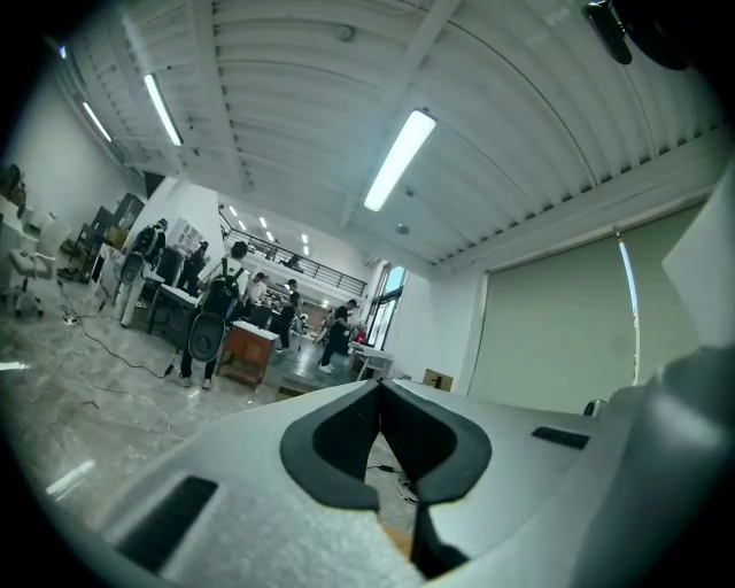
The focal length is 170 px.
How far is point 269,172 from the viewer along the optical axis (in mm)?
2030

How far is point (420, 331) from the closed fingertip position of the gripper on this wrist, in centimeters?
315.3

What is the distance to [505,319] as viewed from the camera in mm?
1840

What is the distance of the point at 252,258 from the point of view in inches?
175.27

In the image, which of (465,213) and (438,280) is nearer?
(465,213)

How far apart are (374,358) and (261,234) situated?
4648 millimetres

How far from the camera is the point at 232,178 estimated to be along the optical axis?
2084mm

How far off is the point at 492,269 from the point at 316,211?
2875 millimetres

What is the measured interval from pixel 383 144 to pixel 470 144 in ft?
2.651

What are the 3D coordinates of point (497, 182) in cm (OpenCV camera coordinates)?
(122.8, -113.1, 133.7)

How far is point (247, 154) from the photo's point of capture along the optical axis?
166.5 centimetres

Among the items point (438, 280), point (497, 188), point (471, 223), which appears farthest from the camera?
point (438, 280)

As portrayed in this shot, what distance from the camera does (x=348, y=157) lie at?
1.622 m

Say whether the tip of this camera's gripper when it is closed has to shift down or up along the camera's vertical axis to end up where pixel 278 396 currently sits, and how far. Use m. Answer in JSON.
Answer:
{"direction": "down", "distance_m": 1.221}

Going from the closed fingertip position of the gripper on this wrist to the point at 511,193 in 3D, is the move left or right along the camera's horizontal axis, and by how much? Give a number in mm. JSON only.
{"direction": "right", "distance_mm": 1415}

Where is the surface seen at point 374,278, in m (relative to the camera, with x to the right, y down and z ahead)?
(0.021, -0.511, 5.263)

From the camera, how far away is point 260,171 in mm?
2018

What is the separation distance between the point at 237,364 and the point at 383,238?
3050 mm

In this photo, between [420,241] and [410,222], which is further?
[420,241]

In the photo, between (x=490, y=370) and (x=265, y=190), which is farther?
(x=265, y=190)

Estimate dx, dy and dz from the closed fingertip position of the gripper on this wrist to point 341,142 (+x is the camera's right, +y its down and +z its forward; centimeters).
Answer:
(-34.7, -163.8, 134.2)

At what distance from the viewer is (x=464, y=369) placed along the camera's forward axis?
1937mm

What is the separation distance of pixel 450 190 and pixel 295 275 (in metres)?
4.434

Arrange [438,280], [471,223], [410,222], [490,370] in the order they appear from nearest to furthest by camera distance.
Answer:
1. [490,370]
2. [471,223]
3. [410,222]
4. [438,280]

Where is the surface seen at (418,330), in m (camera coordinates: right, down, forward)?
(0.826, 0.654, 3.165)

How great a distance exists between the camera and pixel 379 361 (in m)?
3.116

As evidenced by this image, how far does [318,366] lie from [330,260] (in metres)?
2.973
